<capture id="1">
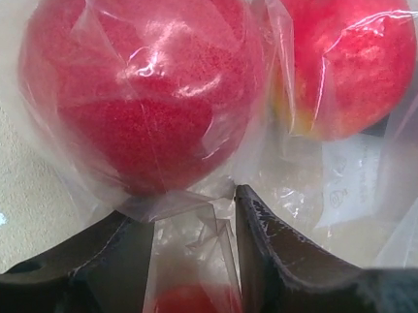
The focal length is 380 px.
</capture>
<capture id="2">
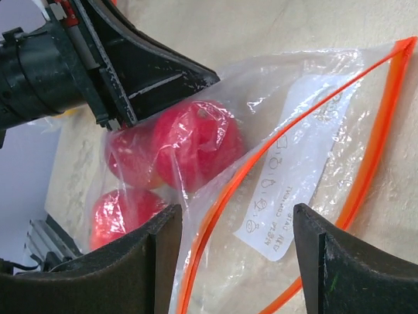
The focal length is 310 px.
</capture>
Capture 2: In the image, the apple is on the left.
